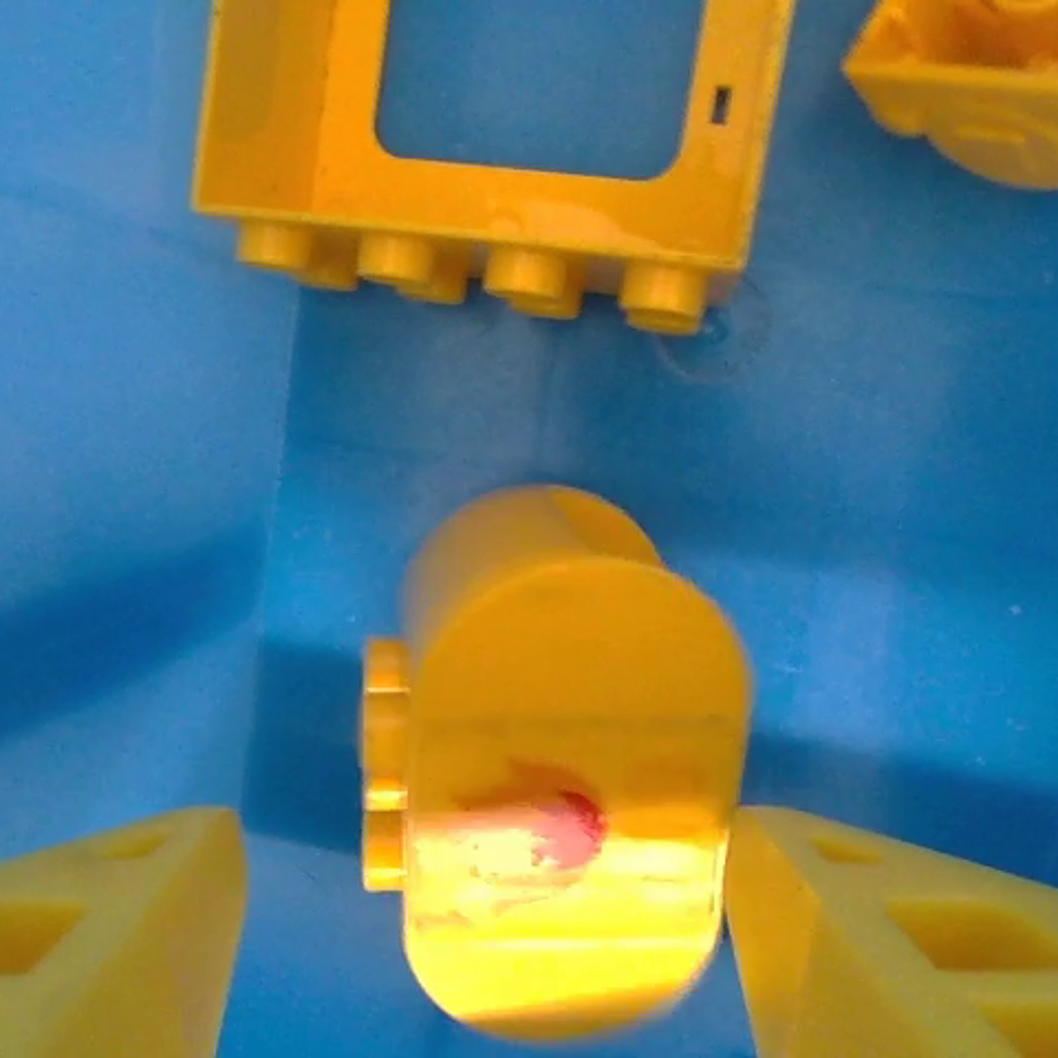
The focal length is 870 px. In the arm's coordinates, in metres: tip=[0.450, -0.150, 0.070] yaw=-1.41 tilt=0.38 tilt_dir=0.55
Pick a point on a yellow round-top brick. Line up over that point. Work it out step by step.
Yellow round-top brick: pixel (560, 728)
Where the gripper would land: (483, 855)
Gap right in the image ~ 0.008 m
Gap up in the image ~ 0.015 m
Image right, in the arm's axes = (cos(yaw), sin(yaw)) = (cos(-1.41), sin(-1.41)) = (0.160, -0.987)
Image up, in the arm's axes = (-sin(yaw), cos(yaw)) = (0.987, 0.160)
Move = gap right * image right + gap up * image up = 0.008 * (0.160, -0.987) + 0.015 * (0.987, 0.160) = (0.016, -0.005) m
Goal = tip + move = (0.450, -0.150) + (0.016, -0.005) = (0.466, -0.155) m
Length of the move = sqrt(0.016**2 + (-0.005)**2) = 0.017 m
Lined up to begin with (within 0.02 m)? 0.017 < 0.02, so yes
